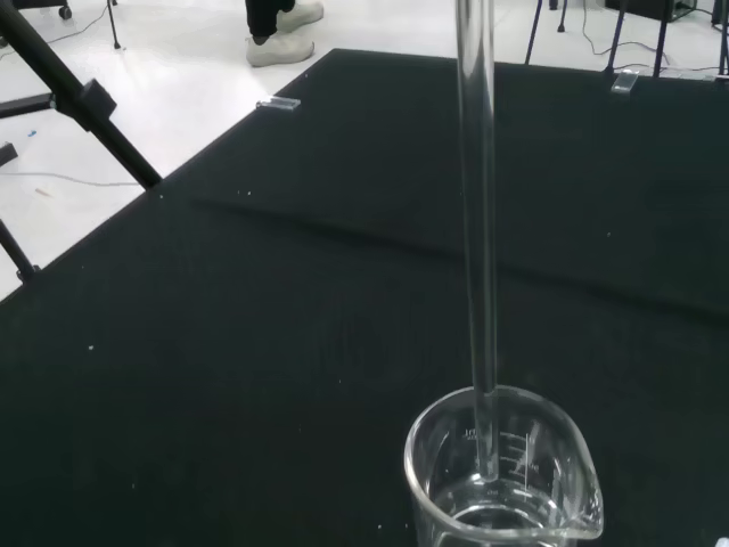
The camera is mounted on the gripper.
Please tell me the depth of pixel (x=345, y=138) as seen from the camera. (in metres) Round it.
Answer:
0.67 metres.
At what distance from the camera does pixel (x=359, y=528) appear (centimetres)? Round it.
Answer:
35 centimetres.
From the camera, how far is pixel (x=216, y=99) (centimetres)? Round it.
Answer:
254 centimetres.
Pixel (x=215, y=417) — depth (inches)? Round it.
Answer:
16 inches.
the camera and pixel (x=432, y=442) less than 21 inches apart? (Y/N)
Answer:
Y.
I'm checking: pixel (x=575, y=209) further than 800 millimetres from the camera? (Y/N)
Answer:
N.
